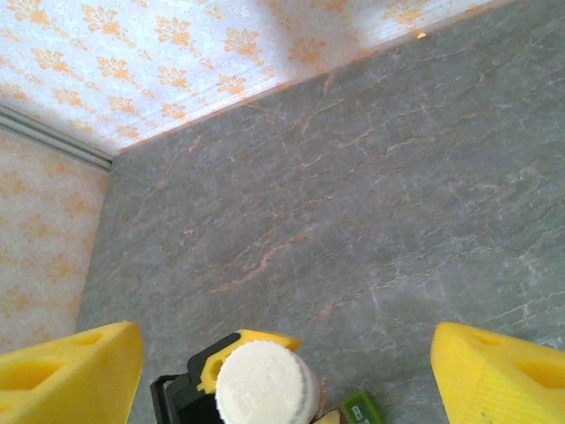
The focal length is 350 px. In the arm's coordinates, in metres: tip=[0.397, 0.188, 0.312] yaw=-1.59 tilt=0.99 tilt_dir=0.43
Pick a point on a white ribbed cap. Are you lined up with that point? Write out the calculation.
White ribbed cap: at (266, 384)
Spot straight below the gripper: (460, 350)
Error right in the picture ≈ -0.047 m
Error up in the picture ≈ -0.016 m
Picture right, in the arm's axes = (cos(yaw), sin(yaw)) = (cos(-1.59), sin(-1.59)) = (-0.019, -1.000)
Picture up, in the arm's axes = (-sin(yaw), cos(yaw)) = (1.000, -0.019)
Move = error right * picture right + error up * picture up = -0.047 * (-0.019, -1.000) + (-0.016) * (1.000, -0.019) = (-0.015, 0.047) m
Goal = tip + move = (0.397, 0.188) + (-0.015, 0.047) = (0.382, 0.235) m
Distance to move = sqrt((-0.015)^2 + 0.047^2) = 0.049 m
Lined up (within 0.02 m)? 0.049 >= 0.02, so no
